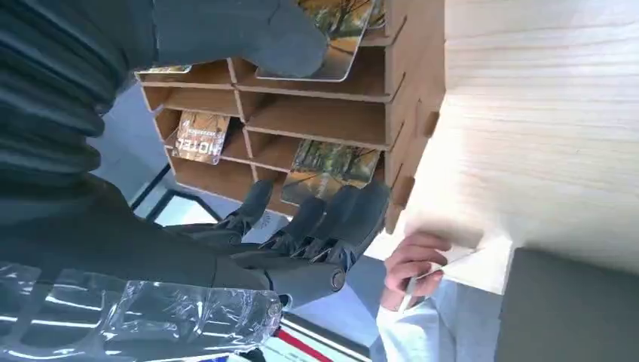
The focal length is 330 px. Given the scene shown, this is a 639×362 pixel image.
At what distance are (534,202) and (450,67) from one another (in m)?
0.166

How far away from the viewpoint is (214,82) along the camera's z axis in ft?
0.644

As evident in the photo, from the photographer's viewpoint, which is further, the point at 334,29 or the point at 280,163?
the point at 280,163

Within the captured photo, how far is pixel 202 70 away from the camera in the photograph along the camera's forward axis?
0.210 metres

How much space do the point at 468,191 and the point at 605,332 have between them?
0.550ft

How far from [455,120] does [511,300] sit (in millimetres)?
199

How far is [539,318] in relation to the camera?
30.9 cm

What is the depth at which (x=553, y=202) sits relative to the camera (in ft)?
0.972

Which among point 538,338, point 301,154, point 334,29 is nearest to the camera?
point 334,29

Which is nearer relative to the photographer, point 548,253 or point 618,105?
point 618,105

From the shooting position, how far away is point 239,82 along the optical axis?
187 millimetres

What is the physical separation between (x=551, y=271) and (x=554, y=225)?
5.7cm

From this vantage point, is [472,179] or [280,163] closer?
[280,163]

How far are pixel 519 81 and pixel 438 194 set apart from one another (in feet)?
0.553

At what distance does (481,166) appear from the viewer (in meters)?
0.301

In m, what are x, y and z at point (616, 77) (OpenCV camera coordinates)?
(0.177, -0.063, 0.193)

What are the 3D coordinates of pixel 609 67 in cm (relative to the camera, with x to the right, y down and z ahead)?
(17.1, -6.8, 19.0)

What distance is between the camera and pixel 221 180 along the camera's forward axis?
25.0 centimetres

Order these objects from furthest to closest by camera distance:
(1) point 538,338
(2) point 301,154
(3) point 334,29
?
(1) point 538,338 → (2) point 301,154 → (3) point 334,29

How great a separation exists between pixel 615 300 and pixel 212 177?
1.269 feet

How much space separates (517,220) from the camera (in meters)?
0.341

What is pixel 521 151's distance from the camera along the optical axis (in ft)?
0.877

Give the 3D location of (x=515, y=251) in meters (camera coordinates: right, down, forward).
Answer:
(0.225, 0.079, 0.373)
